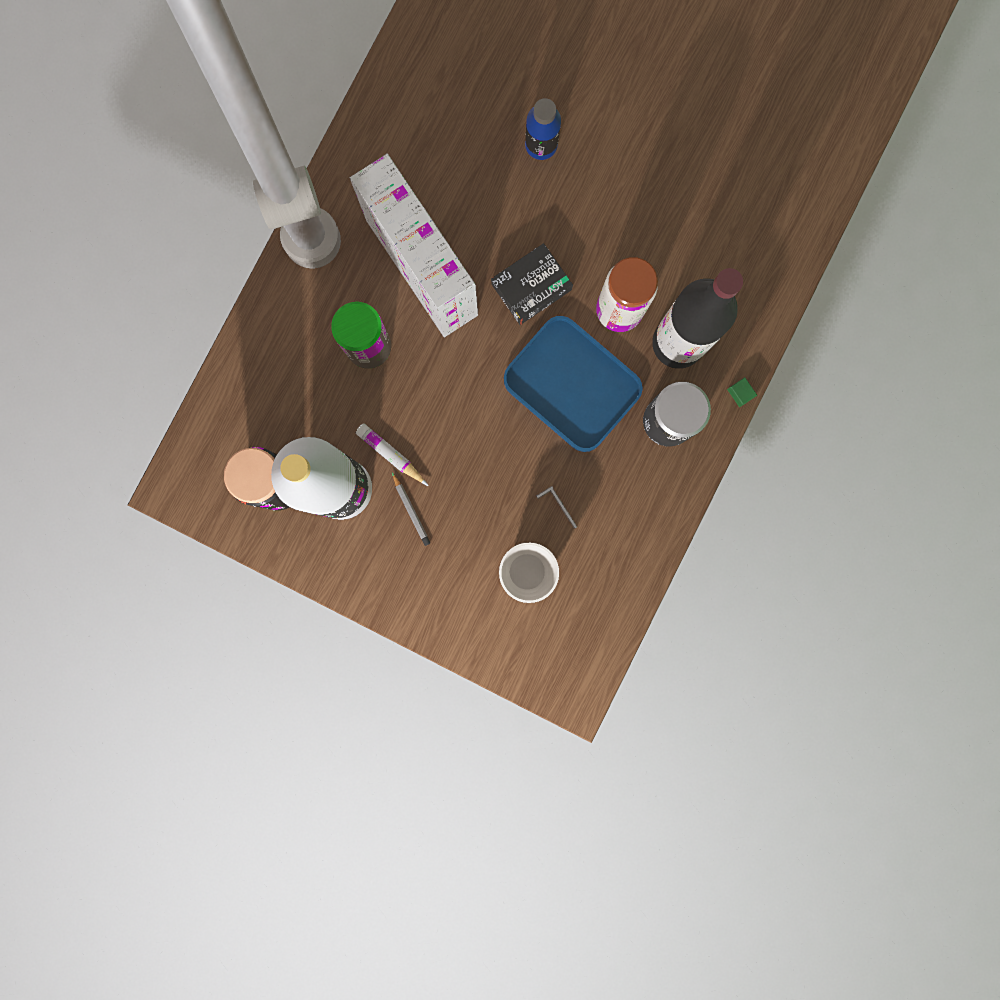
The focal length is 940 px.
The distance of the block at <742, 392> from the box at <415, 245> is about fifty centimetres.
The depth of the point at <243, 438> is one hundred thirty-five centimetres.
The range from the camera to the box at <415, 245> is one hundred twenty centimetres.
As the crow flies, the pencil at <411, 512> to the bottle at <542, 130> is fifty-six centimetres.
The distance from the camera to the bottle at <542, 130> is one hundred twenty-nine centimetres.
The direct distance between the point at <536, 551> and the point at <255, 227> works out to one hundred ten centimetres.
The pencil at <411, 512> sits one hundred thirty-three centimetres from the camera.
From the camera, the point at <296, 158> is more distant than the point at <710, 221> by sixty-two centimetres.
